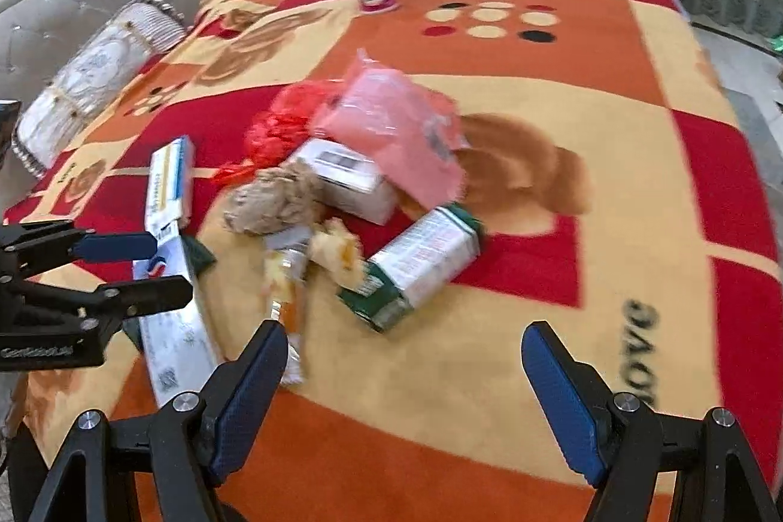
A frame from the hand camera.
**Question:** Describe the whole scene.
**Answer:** A small pile of boxes, crumpled plastic and other packaging lies on a colourful fabric-covered surface, with a rolled-up or cylindrical pale cushion at the upper left. Black gripper fingers with blue pads reach in from the bottom of the view, and another black gripper with a blue pad enters from the left.

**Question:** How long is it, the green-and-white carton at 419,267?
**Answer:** 7.4 cm

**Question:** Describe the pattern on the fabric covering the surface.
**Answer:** The fabric has large curved and blocky patches of red, orange and cream, with brown floral shapes, dots and some dark lettering.

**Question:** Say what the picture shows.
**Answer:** The picture shows black robotic grippers with blue pads near a cluster of small boxes and crumpled packaging on a colourful patterned fabric.

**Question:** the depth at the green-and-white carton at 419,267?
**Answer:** 17.3 cm

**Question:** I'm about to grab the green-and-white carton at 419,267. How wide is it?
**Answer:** 3.3 cm

